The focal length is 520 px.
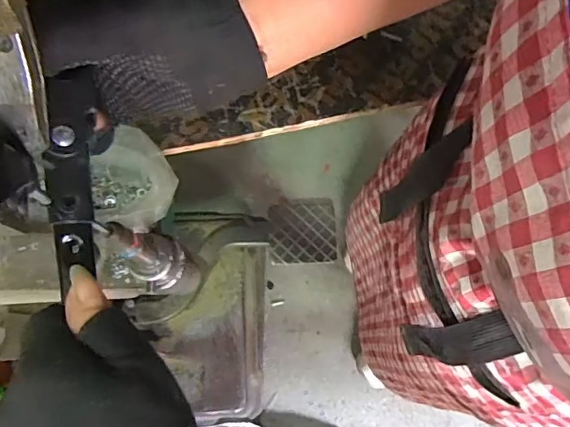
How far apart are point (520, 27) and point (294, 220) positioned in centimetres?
95.1

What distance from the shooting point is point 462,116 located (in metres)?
0.385

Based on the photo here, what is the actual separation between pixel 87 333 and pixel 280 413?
1023 mm

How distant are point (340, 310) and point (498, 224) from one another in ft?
3.397

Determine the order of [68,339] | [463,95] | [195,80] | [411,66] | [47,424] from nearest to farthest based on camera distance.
[47,424] → [68,339] → [195,80] → [463,95] → [411,66]

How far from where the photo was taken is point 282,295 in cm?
124.0

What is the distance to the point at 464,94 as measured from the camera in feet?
1.292

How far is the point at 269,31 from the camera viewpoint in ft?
0.913

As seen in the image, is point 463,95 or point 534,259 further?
point 463,95

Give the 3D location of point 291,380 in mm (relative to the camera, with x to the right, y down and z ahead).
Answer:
(16, 388, 1178)

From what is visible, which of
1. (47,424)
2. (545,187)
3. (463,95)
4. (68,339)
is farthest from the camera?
(463,95)

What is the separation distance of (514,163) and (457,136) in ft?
0.552

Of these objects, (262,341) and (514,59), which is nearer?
(514,59)

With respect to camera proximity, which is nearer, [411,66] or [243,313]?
[411,66]

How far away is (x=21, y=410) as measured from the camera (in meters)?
0.204

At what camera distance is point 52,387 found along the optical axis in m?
0.203

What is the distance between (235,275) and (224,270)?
0.029 meters

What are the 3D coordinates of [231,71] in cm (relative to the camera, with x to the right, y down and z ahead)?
(-2.8, -7.5, 27.9)

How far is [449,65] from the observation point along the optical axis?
0.550 meters

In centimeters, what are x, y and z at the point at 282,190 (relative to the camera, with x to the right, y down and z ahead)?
(-0.5, -5.7, 128.7)

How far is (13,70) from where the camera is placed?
18.4cm

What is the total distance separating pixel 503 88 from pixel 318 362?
1067 mm

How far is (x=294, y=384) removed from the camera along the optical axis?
1177 mm
